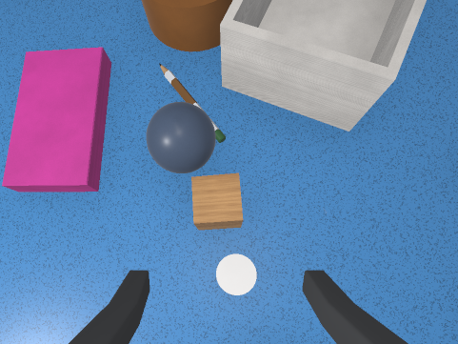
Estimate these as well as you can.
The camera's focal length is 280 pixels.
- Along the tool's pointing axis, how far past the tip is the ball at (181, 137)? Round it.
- 10 cm
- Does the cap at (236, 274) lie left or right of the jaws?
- Right
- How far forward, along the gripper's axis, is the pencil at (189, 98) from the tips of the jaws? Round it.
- 17 cm
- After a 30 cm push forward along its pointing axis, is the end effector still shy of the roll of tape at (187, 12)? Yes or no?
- No
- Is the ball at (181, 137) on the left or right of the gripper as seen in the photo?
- Left
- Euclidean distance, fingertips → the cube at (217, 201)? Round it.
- 9 cm
